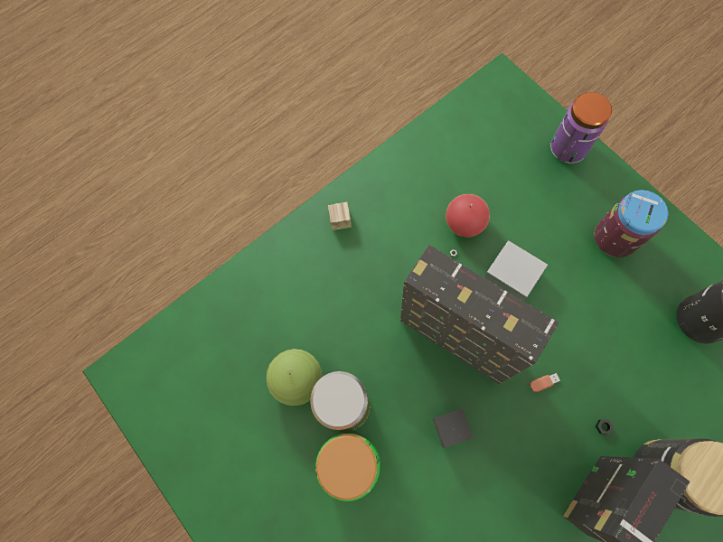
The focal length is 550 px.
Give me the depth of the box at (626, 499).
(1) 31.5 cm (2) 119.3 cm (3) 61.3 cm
3
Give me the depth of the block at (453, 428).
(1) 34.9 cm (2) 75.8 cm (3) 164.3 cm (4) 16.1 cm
2
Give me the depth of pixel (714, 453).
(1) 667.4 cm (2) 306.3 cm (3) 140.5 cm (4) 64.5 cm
4
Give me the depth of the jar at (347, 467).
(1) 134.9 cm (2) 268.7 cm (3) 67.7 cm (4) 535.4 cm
3
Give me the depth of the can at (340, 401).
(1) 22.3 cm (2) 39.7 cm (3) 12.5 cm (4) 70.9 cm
4
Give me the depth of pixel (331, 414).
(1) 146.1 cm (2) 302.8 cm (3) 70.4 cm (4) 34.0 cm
3
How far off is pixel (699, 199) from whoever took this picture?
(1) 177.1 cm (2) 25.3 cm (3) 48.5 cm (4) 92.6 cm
1
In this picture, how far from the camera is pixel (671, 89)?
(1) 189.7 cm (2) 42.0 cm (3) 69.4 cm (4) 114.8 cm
1
